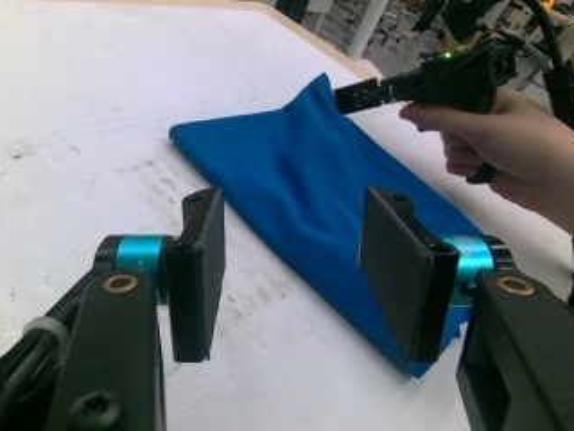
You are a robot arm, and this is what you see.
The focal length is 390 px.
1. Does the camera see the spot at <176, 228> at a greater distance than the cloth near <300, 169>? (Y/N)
N
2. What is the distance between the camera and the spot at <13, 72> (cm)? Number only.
26.9
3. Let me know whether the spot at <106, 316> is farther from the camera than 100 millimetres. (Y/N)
N
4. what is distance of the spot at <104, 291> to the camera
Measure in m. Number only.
0.067
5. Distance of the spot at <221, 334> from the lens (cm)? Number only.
18.5
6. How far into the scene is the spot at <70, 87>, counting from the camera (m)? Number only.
0.283
